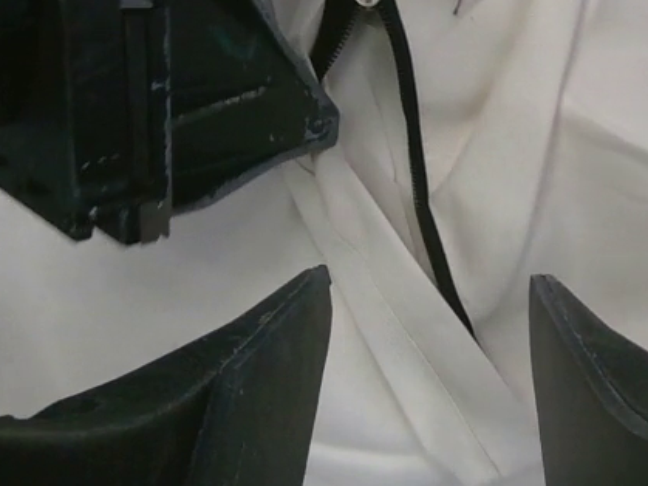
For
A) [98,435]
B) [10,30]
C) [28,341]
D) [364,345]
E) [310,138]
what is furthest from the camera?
[28,341]

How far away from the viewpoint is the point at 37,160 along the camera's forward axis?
0.144 meters

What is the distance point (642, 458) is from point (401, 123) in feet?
0.592

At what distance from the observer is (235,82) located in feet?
0.587

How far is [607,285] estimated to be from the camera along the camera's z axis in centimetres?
21.7

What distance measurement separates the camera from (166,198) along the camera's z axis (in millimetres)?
148

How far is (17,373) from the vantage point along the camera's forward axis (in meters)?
0.274

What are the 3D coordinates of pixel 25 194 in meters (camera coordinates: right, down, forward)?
(-0.062, -0.011, 0.155)

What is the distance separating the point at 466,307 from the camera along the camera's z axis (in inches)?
8.76

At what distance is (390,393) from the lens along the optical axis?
247 millimetres

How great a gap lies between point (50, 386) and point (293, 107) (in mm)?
151

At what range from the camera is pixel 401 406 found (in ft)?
0.809

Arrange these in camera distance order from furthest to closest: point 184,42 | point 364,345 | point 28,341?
point 28,341 > point 364,345 > point 184,42

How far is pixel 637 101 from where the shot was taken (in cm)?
20.4

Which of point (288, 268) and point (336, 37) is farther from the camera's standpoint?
point (288, 268)

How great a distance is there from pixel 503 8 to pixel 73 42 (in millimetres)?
145

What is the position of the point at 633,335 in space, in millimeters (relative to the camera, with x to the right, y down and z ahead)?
(107, 33, 221)

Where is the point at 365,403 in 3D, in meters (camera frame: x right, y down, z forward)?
(0.016, 0.058, 0.251)

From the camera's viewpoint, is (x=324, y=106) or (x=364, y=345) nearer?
(x=324, y=106)

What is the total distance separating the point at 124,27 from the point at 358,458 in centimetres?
18.4

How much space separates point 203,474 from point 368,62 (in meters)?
0.171

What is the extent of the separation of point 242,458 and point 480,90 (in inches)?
6.33

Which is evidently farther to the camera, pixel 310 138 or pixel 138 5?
pixel 310 138
